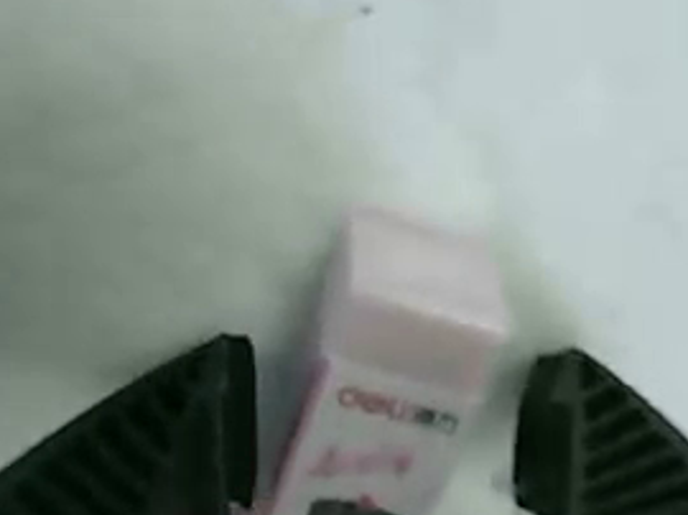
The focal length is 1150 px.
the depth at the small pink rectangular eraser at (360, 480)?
12.7 centimeters

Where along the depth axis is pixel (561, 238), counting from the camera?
13.2 centimeters

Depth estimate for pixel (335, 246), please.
13.1 centimeters

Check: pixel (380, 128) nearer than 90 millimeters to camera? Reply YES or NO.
NO

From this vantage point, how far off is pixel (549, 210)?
13.0 centimeters

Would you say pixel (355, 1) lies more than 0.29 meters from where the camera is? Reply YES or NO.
NO

